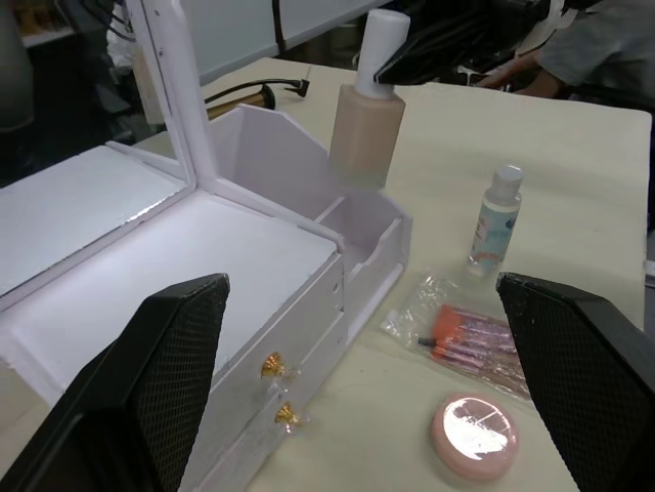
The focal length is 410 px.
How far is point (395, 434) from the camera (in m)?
0.276
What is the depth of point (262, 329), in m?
0.202
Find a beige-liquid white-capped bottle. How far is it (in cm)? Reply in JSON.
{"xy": [369, 110], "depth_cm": 25.8}
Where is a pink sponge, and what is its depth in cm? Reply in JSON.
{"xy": [474, 431], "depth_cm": 26.6}
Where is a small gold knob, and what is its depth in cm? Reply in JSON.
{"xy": [271, 368], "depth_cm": 21.2}
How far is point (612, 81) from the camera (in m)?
0.890
